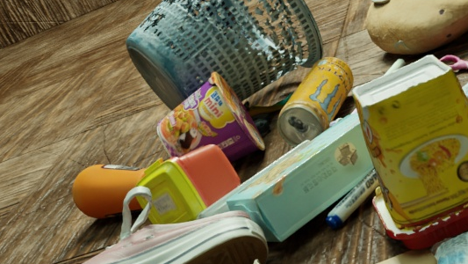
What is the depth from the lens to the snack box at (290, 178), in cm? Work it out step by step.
Opposite edges: (229, 209), (358, 115)
Physical span parallel to the image plane ≈ 15.6 cm
Span in pixels = √((358 − 229)² + (209 − 115)²) = 160 px
Focal length ≈ 810 px
Distance = focal length × physical span ÷ span in pixels = 810 × 15.6 ÷ 160 = 79.0 cm
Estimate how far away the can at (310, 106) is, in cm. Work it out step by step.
Opposite edges: (345, 62), (286, 141)
Physical span parallel to the image plane ≈ 12.1 cm
Span in pixels = √((345 − 286)² + (141 − 62)²) = 99 px
Distance = focal length × physical span ÷ span in pixels = 810 × 12.1 ÷ 99 = 99.0 cm
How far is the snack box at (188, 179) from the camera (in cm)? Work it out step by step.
Opposite edges: (148, 214), (240, 183)
Physical span parallel to the image plane ≈ 10.3 cm
Span in pixels = √((240 − 148)² + (214 − 183)²) = 97 px
Distance = focal length × physical span ÷ span in pixels = 810 × 10.3 ÷ 97 = 86.0 cm
